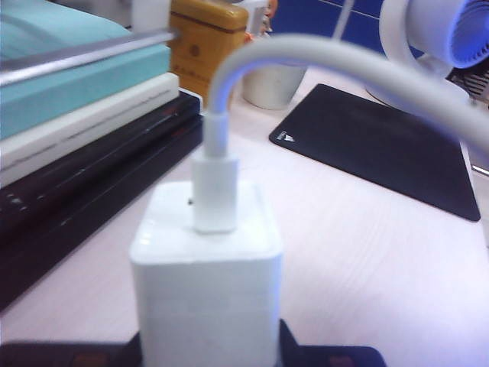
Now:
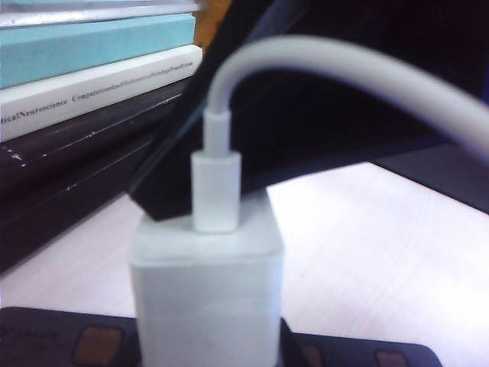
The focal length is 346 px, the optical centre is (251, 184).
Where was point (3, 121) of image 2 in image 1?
[3, 170]
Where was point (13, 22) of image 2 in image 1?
[5, 79]
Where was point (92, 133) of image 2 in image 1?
[82, 170]
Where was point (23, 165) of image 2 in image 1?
[24, 207]
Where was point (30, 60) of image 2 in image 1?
[22, 112]
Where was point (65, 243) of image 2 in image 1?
[63, 271]
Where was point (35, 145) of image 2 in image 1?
[32, 187]
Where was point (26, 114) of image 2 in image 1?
[22, 160]
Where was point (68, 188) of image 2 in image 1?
[63, 223]
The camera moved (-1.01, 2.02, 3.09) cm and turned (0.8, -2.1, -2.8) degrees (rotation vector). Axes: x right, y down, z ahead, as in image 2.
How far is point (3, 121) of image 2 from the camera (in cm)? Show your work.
Match in image 1: (3, 170)
Lens distortion: small
With the camera's turn undone = (3, 170) rotated by (-0.8, 2.1, 2.8) degrees = (23, 164)
Disparity in y = 164 - 121 = 43 px
Pixels from centre = 164 - 184 = -20 px
Depth = (focal length * move down - pixels from centre * move ahead) / disparity = (346 * 2.02 - (-20) * 3.09) / 43 = (698.92 - (-61.8)) / 43 = 760.72 / 43 = 17.7 cm
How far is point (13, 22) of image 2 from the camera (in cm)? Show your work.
Match in image 1: (5, 79)
Lens distortion: small
With the camera's turn undone = (5, 79) rotated by (-0.8, 2.1, 2.8) degrees = (30, 76)
Disparity in y = 76 - 22 = 54 px
Pixels from centre = 76 - 184 = -108 px
Depth = (focal length * move down - pixels from centre * move ahead) / disparity = (346 * 2.02 - (-108) * 3.09) / 54 = (698.92 - (-333.72)) / 54 = 1032.64 / 54 = 19.1 cm
